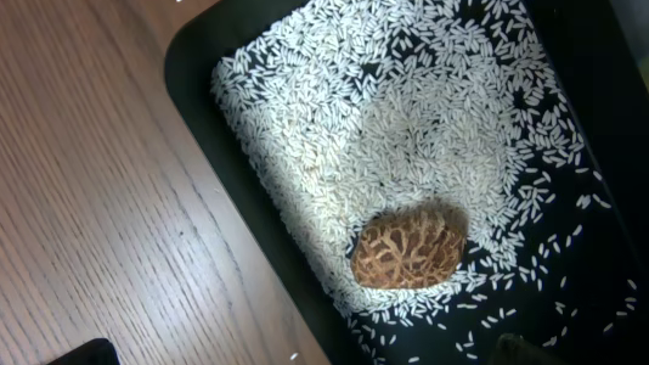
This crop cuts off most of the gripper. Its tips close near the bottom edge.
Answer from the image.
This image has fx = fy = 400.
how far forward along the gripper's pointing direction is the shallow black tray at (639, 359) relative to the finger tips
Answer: Something like 9.5 cm.
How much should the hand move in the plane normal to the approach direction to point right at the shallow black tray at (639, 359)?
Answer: Move 19.2 cm to the right and 9.8 cm down.
